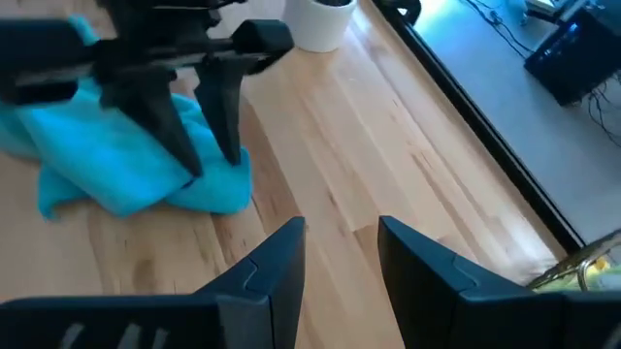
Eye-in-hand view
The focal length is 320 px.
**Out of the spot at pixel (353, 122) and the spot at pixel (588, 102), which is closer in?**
the spot at pixel (353, 122)

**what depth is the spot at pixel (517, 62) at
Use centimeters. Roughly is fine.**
260 cm

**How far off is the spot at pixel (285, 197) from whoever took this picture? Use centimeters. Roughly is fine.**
34 cm

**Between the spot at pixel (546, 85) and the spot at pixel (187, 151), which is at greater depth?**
the spot at pixel (546, 85)

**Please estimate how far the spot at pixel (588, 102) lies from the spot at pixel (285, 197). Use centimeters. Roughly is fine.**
328 cm

